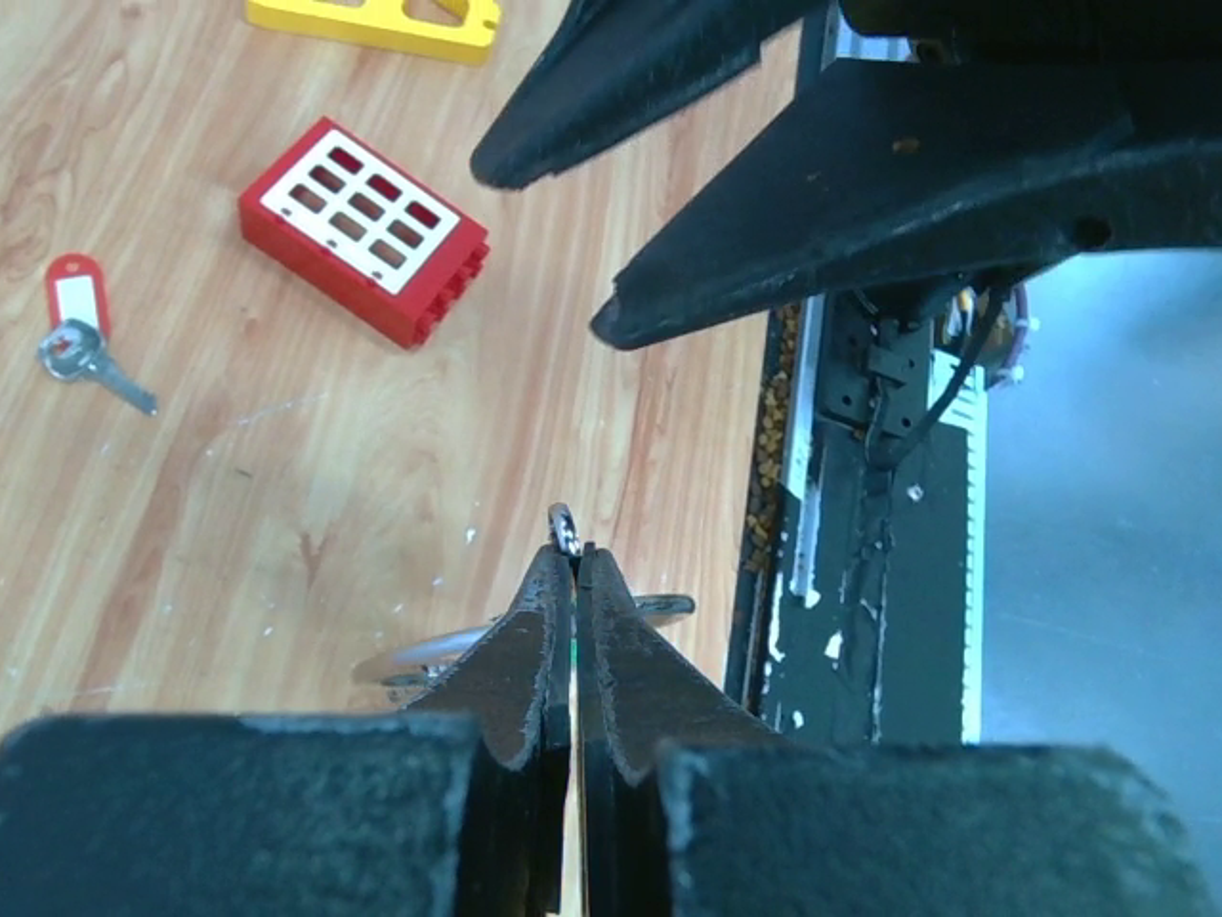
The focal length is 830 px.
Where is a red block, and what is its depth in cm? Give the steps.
Location: (340, 214)
Endpoints: (270, 167), (456, 297)
Size in pixels = √((456 − 270)² + (297 − 167)²) = 227 px
Real size ≈ 10.2 cm
Depth = focal length × real size / size in pixels = 830 × 10.2 / 227 = 37.3 cm
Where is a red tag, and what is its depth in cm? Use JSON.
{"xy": [77, 295], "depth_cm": 36.0}
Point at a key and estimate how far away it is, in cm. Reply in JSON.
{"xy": [77, 358], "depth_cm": 35.0}
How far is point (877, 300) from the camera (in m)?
0.483
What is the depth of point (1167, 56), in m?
0.118
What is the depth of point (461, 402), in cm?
40.4
